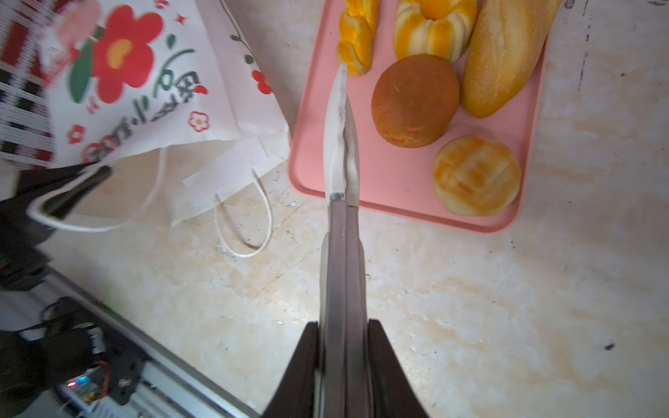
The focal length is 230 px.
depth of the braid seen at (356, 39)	28.7 cm
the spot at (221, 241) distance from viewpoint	33.2 cm
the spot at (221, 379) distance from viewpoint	30.8 cm
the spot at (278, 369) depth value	29.2 cm
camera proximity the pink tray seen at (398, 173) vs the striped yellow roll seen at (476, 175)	the striped yellow roll
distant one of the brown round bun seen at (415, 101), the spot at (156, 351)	the spot at (156, 351)
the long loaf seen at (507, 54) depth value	22.5 cm
